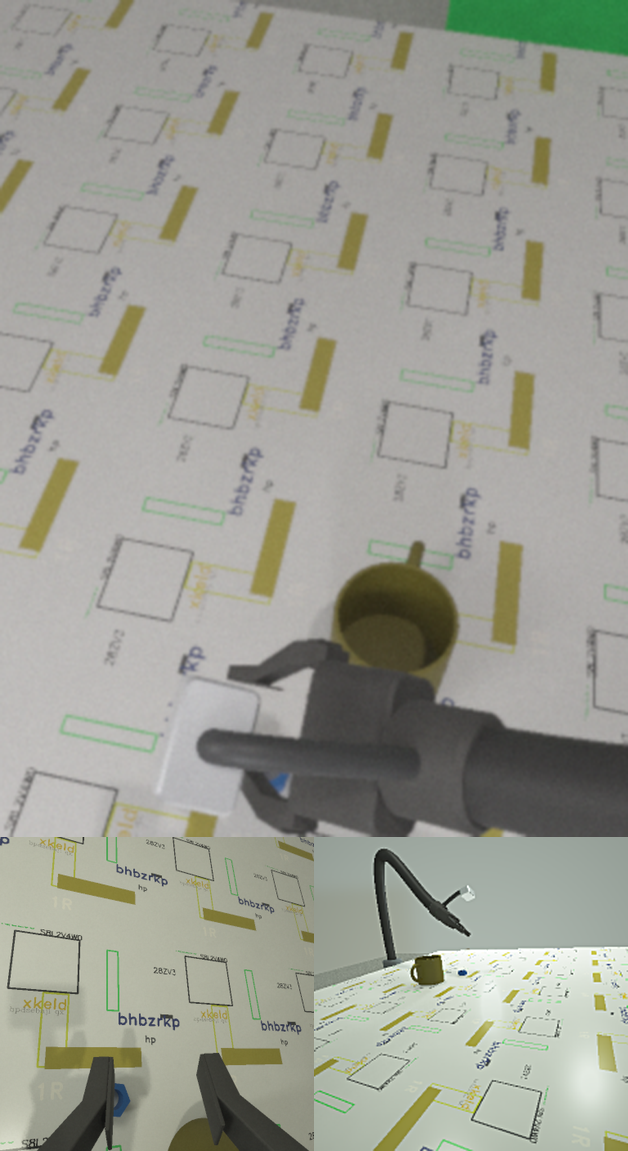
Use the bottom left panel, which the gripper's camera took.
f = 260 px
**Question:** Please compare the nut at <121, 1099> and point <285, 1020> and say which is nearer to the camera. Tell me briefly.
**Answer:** Going with the nut at <121, 1099>.

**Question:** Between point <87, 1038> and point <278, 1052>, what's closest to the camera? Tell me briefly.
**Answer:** Point <87, 1038>, I think.

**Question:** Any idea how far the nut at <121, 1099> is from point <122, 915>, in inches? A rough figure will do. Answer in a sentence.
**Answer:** It's about 7 in.

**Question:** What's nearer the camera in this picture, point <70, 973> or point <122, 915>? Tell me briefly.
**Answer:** Looks like point <70, 973>.

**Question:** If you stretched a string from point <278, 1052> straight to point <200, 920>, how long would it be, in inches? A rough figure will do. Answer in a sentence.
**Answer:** The distance is about 7 in.

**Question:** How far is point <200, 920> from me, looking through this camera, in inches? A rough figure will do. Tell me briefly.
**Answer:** 13 in, roughly.

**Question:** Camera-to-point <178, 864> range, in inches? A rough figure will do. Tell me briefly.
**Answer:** Somewhere near 14 in.

